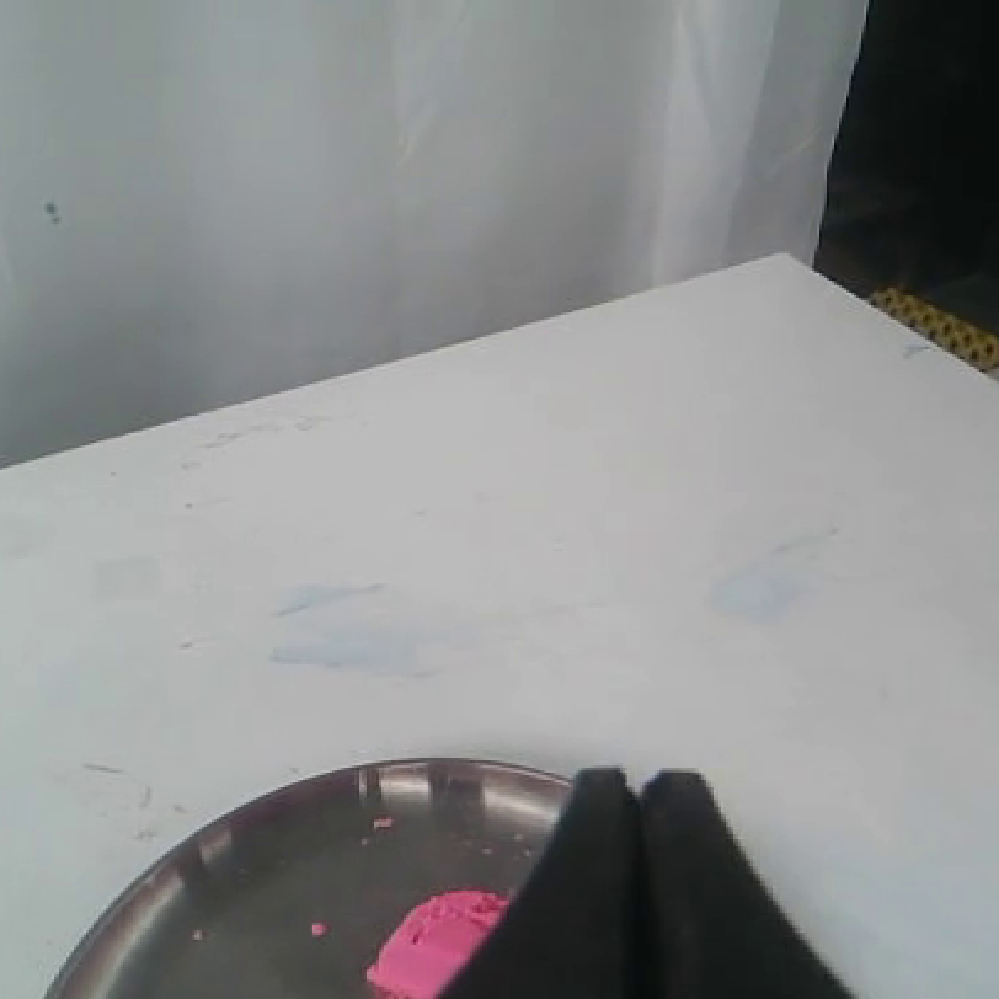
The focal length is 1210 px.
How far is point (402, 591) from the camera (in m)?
0.609
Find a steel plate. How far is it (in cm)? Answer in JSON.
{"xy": [252, 933], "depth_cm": 44.8}
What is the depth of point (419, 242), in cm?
86.4
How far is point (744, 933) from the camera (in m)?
0.085
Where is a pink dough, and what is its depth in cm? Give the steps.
Pixel: (444, 928)
Edges: (391, 995), (473, 891)
Apparent span = √((473 - 391)² + (995 - 891)²) = 132 px
Physical span ≈ 4.6 cm
Depth = focal length × physical span / apparent span = 1210 × 4.6 / 132 = 42.2 cm
